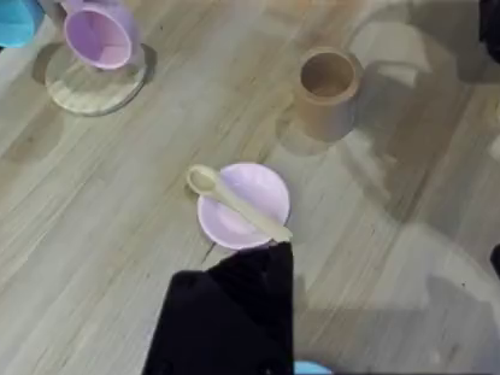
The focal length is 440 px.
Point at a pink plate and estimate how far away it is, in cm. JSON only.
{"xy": [253, 181], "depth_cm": 38.6}
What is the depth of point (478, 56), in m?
0.424
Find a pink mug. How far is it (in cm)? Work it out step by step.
Location: (100, 24)
Edge pixels: (65, 34), (139, 34)
Span in the image = 139 − 65 = 74 px
Physical span ≈ 6.0 cm
Depth = focal length × physical span ÷ span in the image = 440 × 6.0 ÷ 74 = 35.7 cm
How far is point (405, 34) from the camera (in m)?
0.438
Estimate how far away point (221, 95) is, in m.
0.426
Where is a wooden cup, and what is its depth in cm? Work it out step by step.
Location: (328, 83)
Edge pixels: (318, 139), (333, 48)
Span in the image = √((333 − 318)² + (139 − 48)²) = 92 px
Physical span ≈ 7.6 cm
Depth = focal length × physical span ÷ span in the image = 440 × 7.6 ÷ 92 = 36.3 cm
